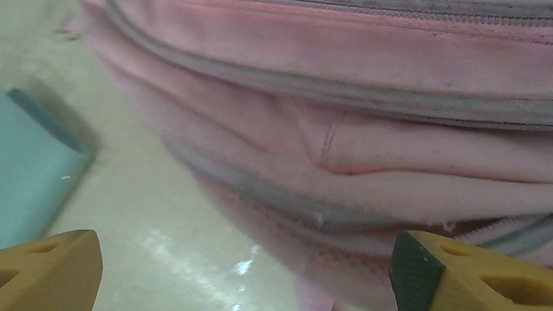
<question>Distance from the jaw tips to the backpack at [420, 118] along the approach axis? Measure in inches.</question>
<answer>Roughly 2.8 inches ahead of the tips.</answer>
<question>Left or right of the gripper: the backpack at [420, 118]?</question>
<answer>Going by the photo, right.</answer>
